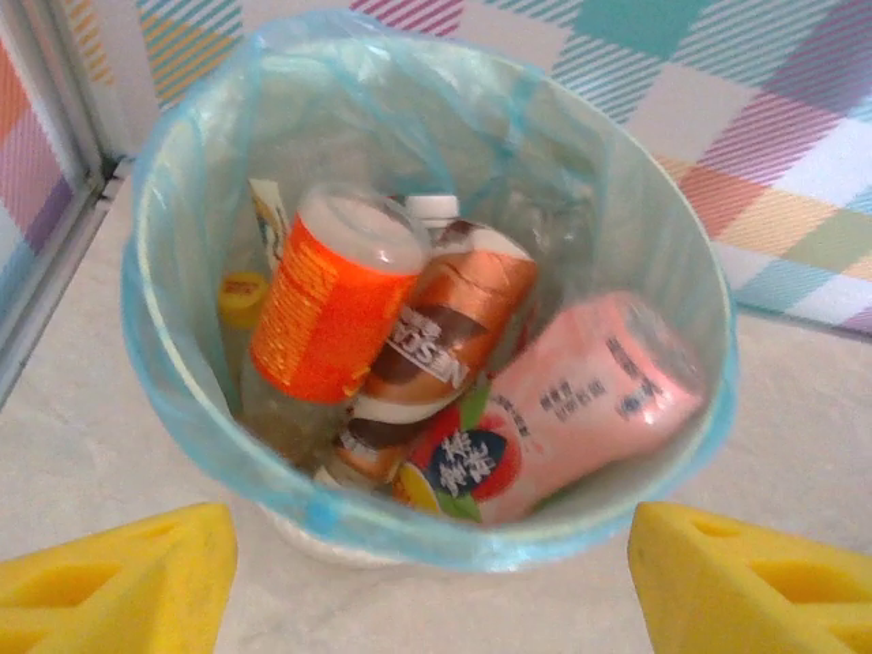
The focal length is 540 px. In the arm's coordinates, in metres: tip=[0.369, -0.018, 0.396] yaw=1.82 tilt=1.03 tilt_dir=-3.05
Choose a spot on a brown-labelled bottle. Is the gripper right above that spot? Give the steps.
Brown-labelled bottle: pixel (443, 320)
Going straight down, the gripper lands at: (305, 631)
Error right in the picture ~ 0.036 m
Error up in the picture ~ 0.118 m
Picture right, in the arm's axes = (cos(yaw), sin(yaw)) = (cos(1.82), sin(1.82)) = (-0.247, 0.969)
Picture up, in the arm's axes = (-sin(yaw), cos(yaw)) = (-0.969, -0.247)
Move = error right * picture right + error up * picture up = 0.036 * (-0.247, 0.969) + 0.118 * (-0.969, -0.247) = (-0.123, 0.006) m
Target = tip + move = (0.369, -0.018) + (-0.123, 0.006) = (0.246, -0.012) m
Distance to move = sqrt((-0.123)**2 + 0.006**2) = 0.123 m
Lined up (within 0.02 m)? 0.123 >= 0.02, so no
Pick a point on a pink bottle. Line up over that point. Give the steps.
Pink bottle: pixel (593, 388)
Going straight down, the gripper lands at: (305, 631)
Error right in the picture ~ 0.085 m
Error up in the picture ~ 0.071 m
Picture right, in the arm's axes = (cos(yaw), sin(yaw)) = (cos(1.82), sin(1.82)) = (-0.247, 0.969)
Picture up, in the arm's axes = (-sin(yaw), cos(yaw)) = (-0.969, -0.247)
Move = error right * picture right + error up * picture up = 0.085 * (-0.247, 0.969) + 0.071 * (-0.969, -0.247) = (-0.090, 0.065) m
Target = tip + move = (0.369, -0.018) + (-0.090, 0.065) = (0.279, 0.047) m
Distance to move = sqrt((-0.090)**2 + 0.065**2) = 0.111 m
Lined up already (within 0.02 m)? 0.111 >= 0.02, so no
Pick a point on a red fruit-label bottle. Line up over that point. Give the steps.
Red fruit-label bottle: pixel (463, 463)
Going straight down, the gripper lands at: (305, 631)
Error right in the picture ~ 0.055 m
Error up in the picture ~ 0.061 m
Picture right, in the arm's axes = (cos(yaw), sin(yaw)) = (cos(1.82), sin(1.82)) = (-0.247, 0.969)
Picture up, in the arm's axes = (-sin(yaw), cos(yaw)) = (-0.969, -0.247)
Move = error right * picture right + error up * picture up = 0.055 * (-0.247, 0.969) + 0.061 * (-0.969, -0.247) = (-0.073, 0.038) m
Target = tip + move = (0.369, -0.018) + (-0.073, 0.038) = (0.296, 0.020) m
Distance to move = sqrt((-0.073)**2 + 0.038**2) = 0.082 m
Lined up already (within 0.02 m)? 0.082 >= 0.02, so no
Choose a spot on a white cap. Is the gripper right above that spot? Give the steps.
White cap: pixel (433, 207)
Going straight down, the gripper lands at: (305, 631)
Error right in the picture ~ 0.040 m
Error up in the picture ~ 0.218 m
Picture right, in the arm's axes = (cos(yaw), sin(yaw)) = (cos(1.82), sin(1.82)) = (-0.247, 0.969)
Picture up, in the arm's axes = (-sin(yaw), cos(yaw)) = (-0.969, -0.247)
Move = error right * picture right + error up * picture up = 0.040 * (-0.247, 0.969) + 0.218 * (-0.969, -0.247) = (-0.221, -0.015) m
Target = tip + move = (0.369, -0.018) + (-0.221, -0.015) = (0.148, -0.033) m
Distance to move = sqrt((-0.221)**2 + (-0.015)**2) = 0.222 m
Lined up (within 0.02 m)? 0.222 >= 0.02, so no
